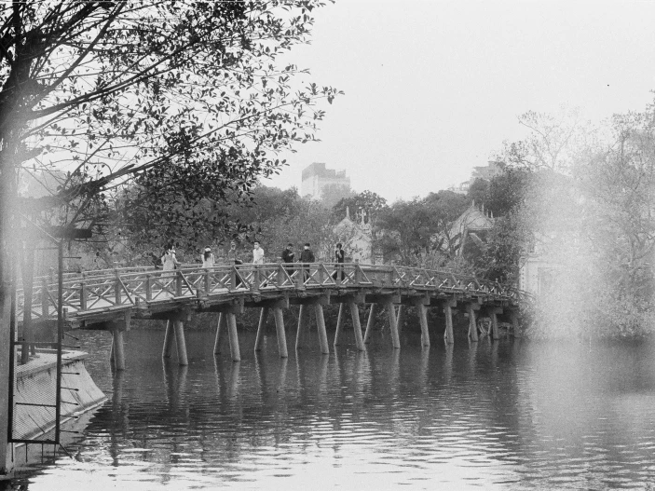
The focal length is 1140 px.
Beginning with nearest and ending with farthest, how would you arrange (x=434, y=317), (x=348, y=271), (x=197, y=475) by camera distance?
(x=197, y=475) < (x=348, y=271) < (x=434, y=317)

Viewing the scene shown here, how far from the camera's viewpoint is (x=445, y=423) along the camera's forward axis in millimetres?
22197

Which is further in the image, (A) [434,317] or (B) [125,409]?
(A) [434,317]

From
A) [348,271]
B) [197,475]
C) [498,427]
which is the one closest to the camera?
[197,475]

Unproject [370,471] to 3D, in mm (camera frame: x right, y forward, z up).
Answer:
(613, 16367, -3240)

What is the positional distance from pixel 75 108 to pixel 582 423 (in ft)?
39.6

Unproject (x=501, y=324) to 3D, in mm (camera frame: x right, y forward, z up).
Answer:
(9053, 59506, -4116)

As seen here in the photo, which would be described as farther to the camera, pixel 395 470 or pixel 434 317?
pixel 434 317

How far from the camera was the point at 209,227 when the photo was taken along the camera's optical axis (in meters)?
16.6

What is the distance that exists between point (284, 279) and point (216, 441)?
20417 mm

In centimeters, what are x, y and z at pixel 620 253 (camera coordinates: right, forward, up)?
(1257, 4926, -36)

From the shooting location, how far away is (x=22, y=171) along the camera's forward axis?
648 inches

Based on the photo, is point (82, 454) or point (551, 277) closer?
point (82, 454)

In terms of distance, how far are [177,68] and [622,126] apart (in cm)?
3561

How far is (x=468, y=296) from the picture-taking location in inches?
2048

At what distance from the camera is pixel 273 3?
1602cm

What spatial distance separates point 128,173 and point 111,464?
170 inches

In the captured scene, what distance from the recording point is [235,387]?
2934cm

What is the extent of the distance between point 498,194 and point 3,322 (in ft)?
187

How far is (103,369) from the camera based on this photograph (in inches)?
1322

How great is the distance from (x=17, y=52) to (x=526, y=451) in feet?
33.1

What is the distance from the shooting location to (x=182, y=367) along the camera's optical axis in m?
35.3

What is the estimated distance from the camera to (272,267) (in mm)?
39638
